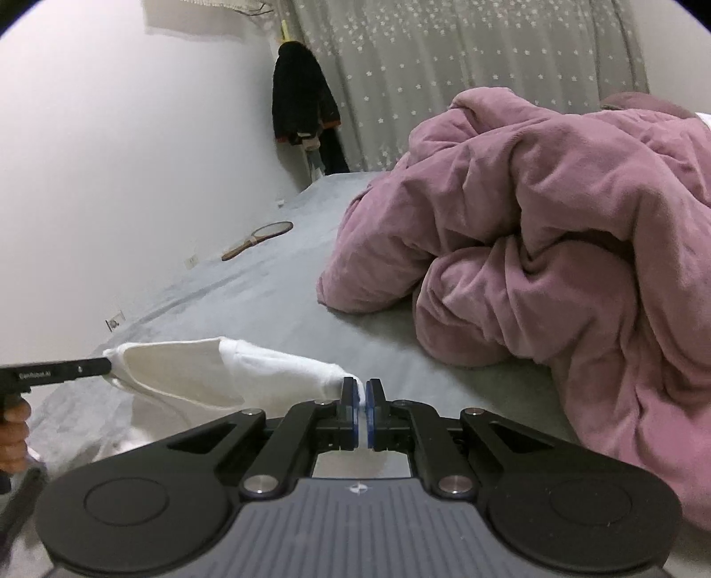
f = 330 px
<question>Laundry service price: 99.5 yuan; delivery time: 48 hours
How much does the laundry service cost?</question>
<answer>The laundry service costs 99.5 yuan.</answer>
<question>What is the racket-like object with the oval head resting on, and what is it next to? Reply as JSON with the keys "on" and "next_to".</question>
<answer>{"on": "grey bed cover", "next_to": "white wall"}</answer>
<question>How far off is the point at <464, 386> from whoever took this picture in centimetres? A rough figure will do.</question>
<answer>about 29 cm</answer>
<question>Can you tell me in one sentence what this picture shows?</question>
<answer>A black gripper is in front of a bed with a grey cover, where a white piece of fabric is being held up near a big heap of pink bedding, with a patterned curtain in the background.</answer>
